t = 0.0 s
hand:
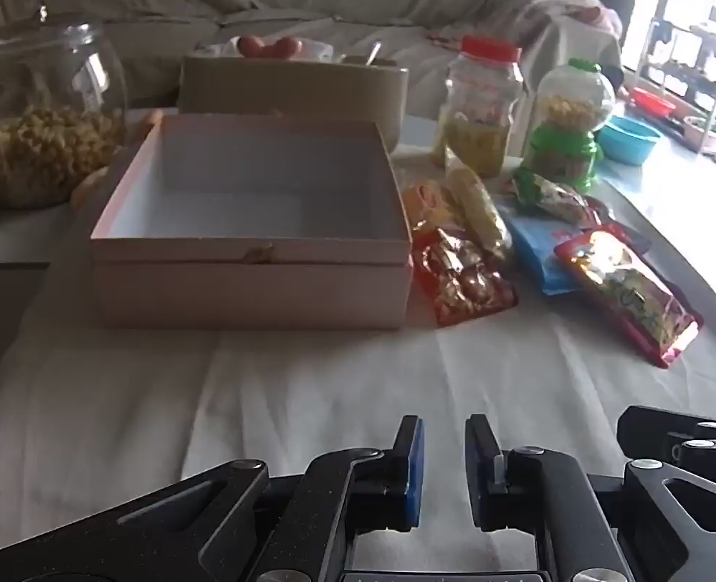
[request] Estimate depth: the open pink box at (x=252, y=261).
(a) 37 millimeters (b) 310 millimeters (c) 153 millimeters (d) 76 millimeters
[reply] b
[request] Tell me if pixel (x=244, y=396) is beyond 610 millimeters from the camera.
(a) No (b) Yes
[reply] a
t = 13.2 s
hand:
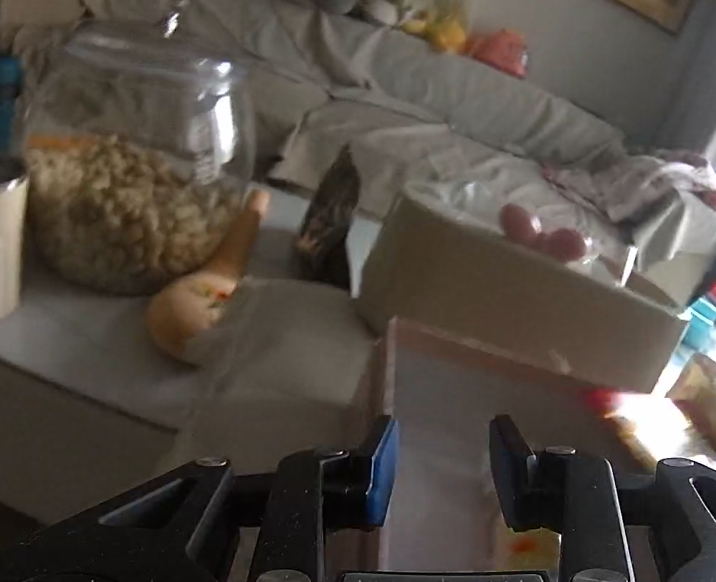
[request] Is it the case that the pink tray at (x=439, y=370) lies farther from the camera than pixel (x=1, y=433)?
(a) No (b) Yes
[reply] a
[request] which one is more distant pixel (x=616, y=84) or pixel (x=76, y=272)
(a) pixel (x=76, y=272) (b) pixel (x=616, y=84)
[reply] b
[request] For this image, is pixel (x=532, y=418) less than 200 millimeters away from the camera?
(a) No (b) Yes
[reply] a
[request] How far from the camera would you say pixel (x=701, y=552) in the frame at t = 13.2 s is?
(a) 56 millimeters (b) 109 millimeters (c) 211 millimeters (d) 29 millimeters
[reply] a
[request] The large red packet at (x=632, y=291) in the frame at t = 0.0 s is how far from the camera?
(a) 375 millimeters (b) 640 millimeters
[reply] a
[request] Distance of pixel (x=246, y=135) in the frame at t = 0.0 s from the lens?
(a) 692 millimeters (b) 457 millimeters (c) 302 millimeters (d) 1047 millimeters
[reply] b
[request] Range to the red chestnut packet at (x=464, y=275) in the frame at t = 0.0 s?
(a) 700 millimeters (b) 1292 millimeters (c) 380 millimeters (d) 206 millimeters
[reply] c
